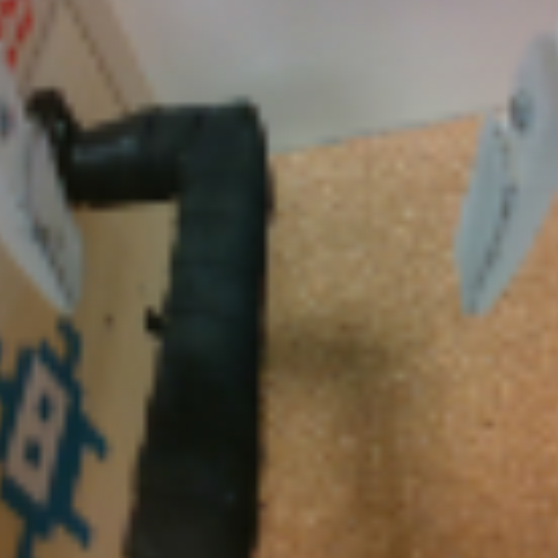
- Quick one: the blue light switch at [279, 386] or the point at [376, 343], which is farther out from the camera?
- Not in the image
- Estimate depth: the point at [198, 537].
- 19.2 centimeters
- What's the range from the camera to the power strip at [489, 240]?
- No power strip visible
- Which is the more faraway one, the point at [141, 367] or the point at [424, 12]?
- The point at [424, 12]
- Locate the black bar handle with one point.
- [190, 303]
